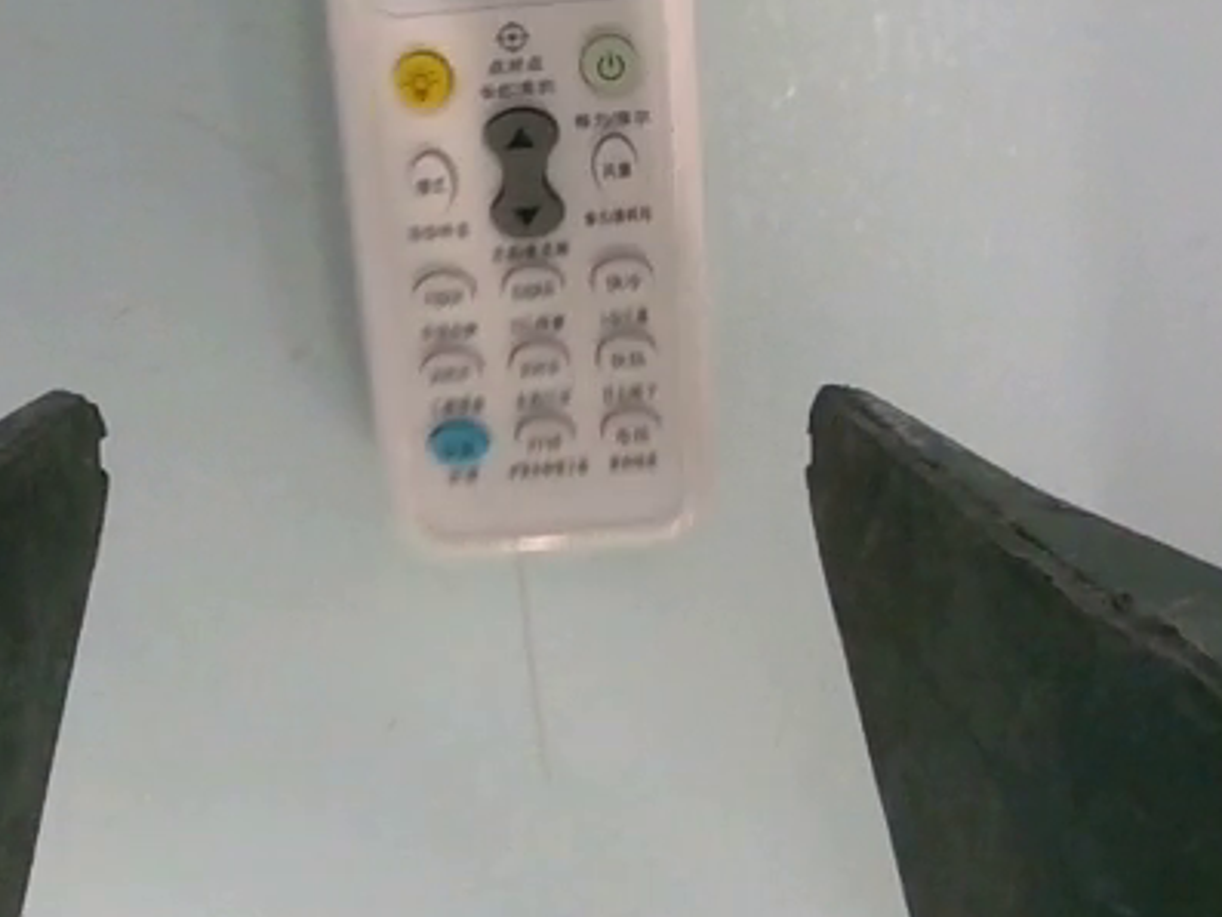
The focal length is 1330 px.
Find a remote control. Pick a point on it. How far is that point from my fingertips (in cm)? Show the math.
Where the fingertips would meet: at (455, 425), depth: about 14.9 cm
Remote control: at (497, 84), depth: about 17.9 cm
Forward = object depth - fingertip depth = 17.9 - 14.9 = 3.0 cm
Right of the fingertips: about 0.5 cm
Down from the fingertips: about -4.3 cm
Distance = sqrt(forward^2 + right^2 + down^2) = sqrt(3.0^2 + 0.5^2 + (-4.3)^2) = 5.3 cm
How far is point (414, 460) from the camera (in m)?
0.195
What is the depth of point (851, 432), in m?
0.137
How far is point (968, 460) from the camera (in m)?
0.121
